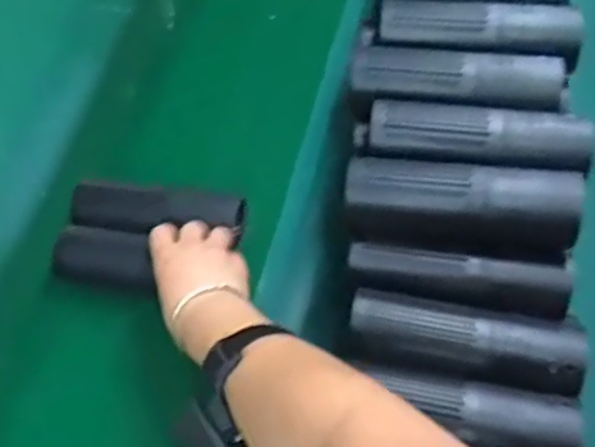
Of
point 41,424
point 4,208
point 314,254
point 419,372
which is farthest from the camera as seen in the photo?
point 4,208

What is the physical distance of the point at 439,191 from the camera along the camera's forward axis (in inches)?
20.35

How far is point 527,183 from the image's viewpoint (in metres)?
0.50

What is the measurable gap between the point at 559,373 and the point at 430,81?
9.38 inches

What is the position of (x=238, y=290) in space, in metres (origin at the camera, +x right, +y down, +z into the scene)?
(-0.046, 0.052, 0.571)

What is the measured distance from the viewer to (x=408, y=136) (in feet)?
1.77

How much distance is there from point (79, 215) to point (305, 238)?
215mm

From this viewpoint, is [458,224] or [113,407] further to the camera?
[113,407]

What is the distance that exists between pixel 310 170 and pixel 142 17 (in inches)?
11.74

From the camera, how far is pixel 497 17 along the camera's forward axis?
1.954ft

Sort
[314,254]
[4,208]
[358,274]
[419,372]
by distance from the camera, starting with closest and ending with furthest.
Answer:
[419,372]
[358,274]
[314,254]
[4,208]

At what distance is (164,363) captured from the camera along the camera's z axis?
0.64 meters

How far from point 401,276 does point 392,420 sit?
218 millimetres

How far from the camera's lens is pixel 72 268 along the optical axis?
2.219 ft

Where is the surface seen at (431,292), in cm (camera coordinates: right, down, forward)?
(10.1, 5.2, 54.6)

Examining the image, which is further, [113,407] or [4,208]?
[4,208]

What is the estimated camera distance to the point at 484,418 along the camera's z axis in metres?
0.47

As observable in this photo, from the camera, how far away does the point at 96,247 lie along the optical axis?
678 millimetres

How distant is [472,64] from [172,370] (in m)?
0.36

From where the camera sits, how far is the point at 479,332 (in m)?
0.51

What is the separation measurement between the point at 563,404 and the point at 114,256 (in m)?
0.41

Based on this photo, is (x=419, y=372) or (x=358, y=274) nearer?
(x=419, y=372)

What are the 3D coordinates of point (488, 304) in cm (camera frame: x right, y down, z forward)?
(14.1, 6.0, 53.8)
